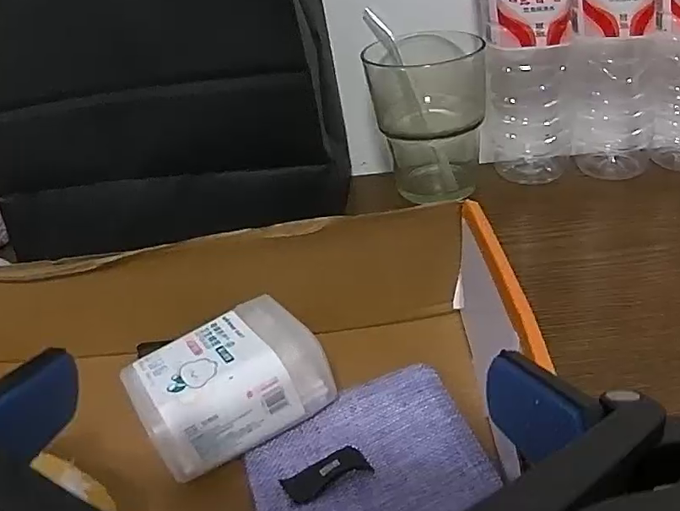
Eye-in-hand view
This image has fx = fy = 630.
If you guide a person sharing the camera's view toward the plastic jar by clock directions, with 12 straight ahead, is it closer to 3 o'clock or 9 o'clock? 9 o'clock
Which half of a non-mirrored copy of this photo contains the plastic jar, left or right? left
Suppose the open cardboard box at (198, 283) moved straight down the image without any sideways drift. Would it end up in the left half of the frame? yes
